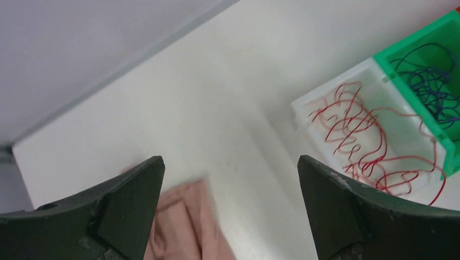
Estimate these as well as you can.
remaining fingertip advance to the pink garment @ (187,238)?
around 1.3 cm
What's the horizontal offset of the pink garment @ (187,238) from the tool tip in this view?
6.4 cm to the left
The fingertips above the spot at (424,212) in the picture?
yes
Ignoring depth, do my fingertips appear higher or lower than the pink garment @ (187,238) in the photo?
higher
